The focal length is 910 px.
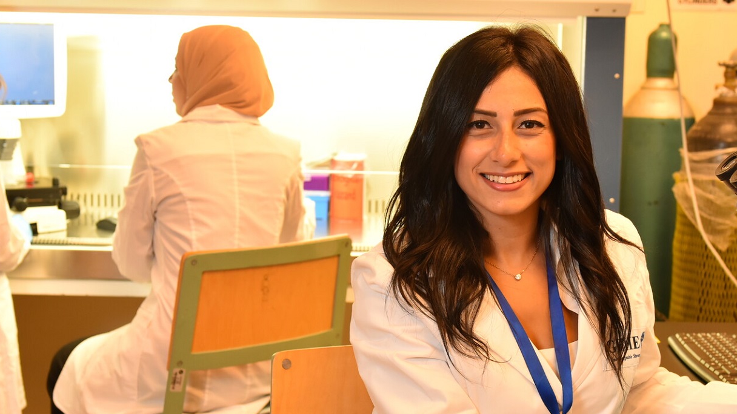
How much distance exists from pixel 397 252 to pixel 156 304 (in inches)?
34.9

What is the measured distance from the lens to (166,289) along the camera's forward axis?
196 cm

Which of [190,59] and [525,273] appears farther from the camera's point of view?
[190,59]

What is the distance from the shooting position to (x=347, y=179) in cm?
265

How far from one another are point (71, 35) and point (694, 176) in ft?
5.98

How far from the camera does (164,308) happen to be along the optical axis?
1931 millimetres

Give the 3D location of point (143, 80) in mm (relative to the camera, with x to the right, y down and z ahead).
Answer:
(-668, -377, 2680)

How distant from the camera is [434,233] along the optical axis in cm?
123

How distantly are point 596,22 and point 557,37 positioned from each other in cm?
25

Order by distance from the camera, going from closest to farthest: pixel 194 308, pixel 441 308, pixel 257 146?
pixel 441 308 → pixel 194 308 → pixel 257 146

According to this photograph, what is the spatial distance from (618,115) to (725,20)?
977 mm

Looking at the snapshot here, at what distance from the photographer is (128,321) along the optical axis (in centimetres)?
302

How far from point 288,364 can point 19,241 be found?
3.35ft

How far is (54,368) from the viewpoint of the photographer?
83.3 inches

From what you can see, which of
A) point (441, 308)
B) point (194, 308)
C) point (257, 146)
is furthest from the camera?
point (257, 146)

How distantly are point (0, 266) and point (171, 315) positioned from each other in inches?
17.4

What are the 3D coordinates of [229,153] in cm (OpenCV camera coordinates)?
(-30, -12, 197)

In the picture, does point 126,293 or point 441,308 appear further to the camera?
point 126,293

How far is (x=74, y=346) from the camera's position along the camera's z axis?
85.2 inches

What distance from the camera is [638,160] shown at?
2748 mm

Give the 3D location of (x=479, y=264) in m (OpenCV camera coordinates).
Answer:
(0.15, 0.08, 1.21)

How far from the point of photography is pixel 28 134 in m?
2.63
